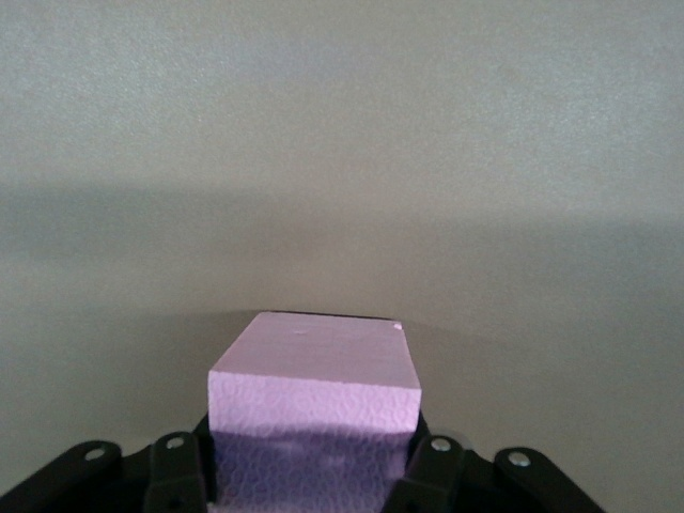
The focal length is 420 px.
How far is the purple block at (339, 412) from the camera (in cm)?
11.7
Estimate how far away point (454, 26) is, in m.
0.151
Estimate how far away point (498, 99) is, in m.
0.157
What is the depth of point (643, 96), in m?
0.156
